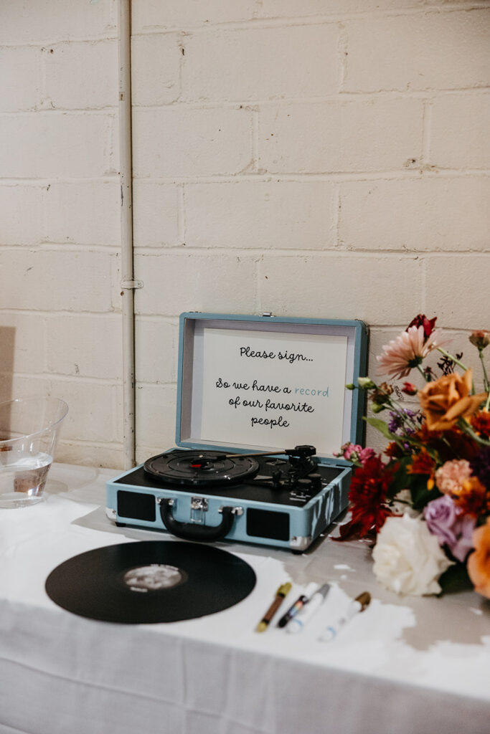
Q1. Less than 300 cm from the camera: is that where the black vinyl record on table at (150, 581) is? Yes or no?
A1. yes

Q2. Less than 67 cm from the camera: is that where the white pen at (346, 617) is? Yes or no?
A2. no

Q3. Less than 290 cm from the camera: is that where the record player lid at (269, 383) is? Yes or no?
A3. yes

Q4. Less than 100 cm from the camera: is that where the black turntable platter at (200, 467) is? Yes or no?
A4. no

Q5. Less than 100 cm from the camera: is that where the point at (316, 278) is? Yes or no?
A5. no

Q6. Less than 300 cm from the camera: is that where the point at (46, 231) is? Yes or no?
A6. yes

